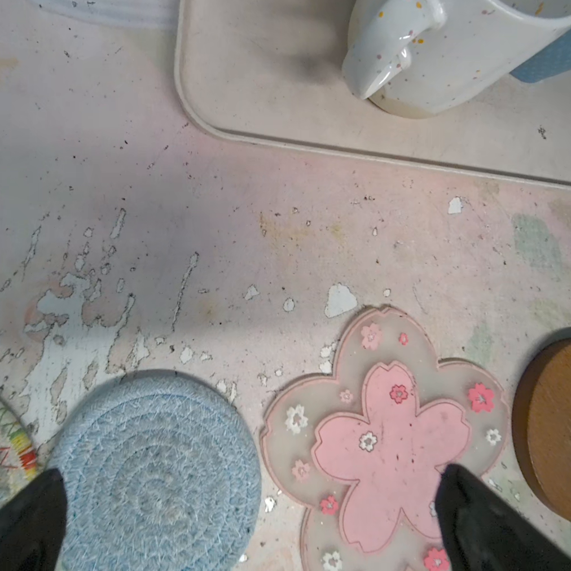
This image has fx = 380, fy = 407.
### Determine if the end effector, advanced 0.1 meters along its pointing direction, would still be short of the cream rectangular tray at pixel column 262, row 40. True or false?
true

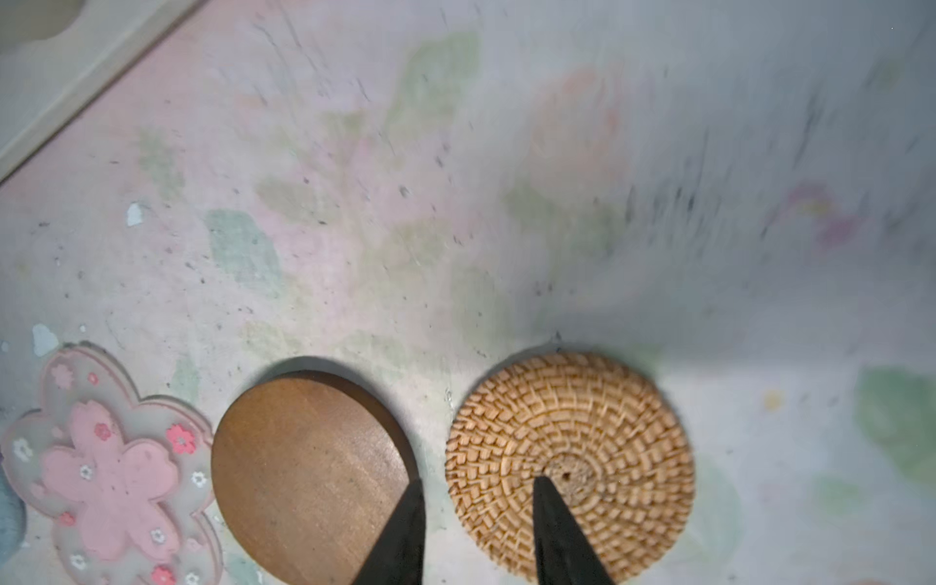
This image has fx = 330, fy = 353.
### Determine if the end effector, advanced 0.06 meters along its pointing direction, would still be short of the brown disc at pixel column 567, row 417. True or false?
false

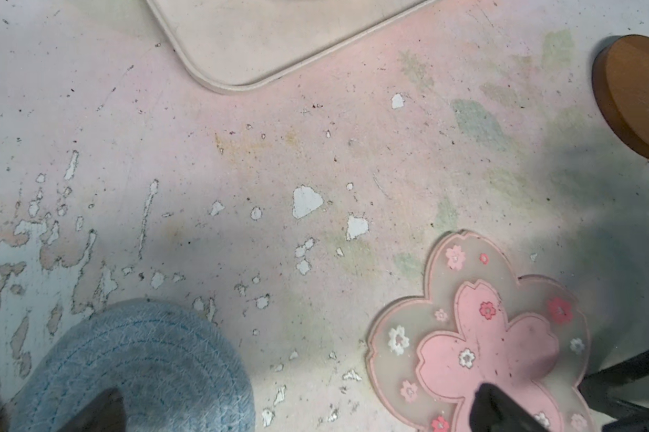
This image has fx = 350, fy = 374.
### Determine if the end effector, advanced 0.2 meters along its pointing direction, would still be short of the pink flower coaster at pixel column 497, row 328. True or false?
false

